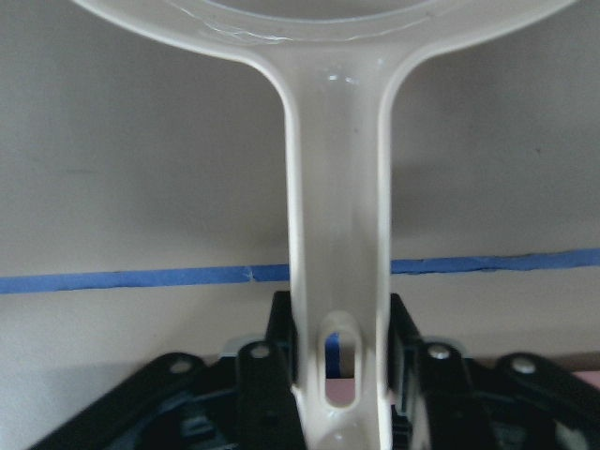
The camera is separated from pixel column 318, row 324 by one hundred forty-nine millimetres.
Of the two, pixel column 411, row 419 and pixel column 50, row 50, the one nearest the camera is pixel column 411, row 419.
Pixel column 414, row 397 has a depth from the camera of one hundred four millimetres.
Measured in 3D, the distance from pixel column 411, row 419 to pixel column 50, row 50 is one hundred ninety-two millimetres.
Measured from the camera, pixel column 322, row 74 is one hundred forty-six millimetres away.
